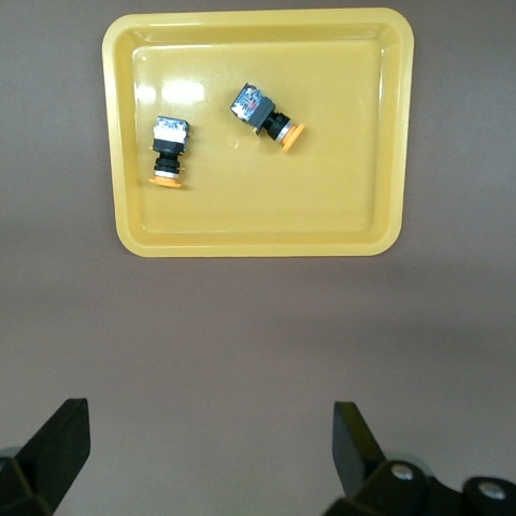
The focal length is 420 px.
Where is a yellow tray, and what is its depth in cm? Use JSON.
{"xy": [333, 67], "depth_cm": 46.9}
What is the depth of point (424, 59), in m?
0.46
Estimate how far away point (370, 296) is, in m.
0.53
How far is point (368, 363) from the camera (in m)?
0.55
